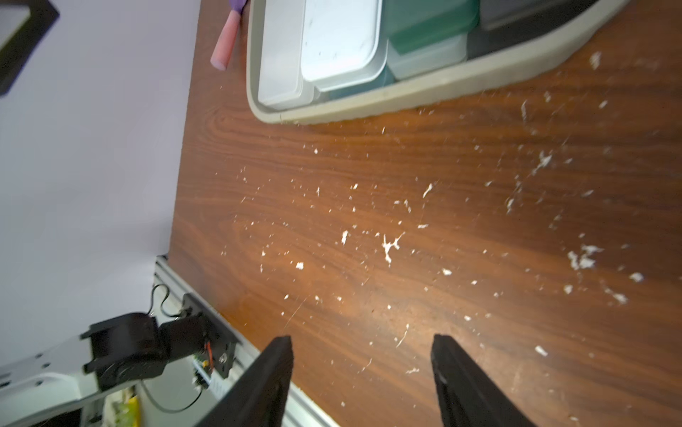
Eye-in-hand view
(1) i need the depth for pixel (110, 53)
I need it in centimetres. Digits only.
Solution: 50
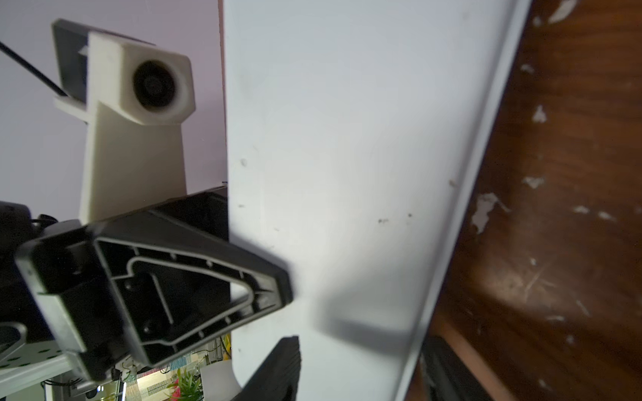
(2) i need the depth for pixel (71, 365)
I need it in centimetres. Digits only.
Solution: 13
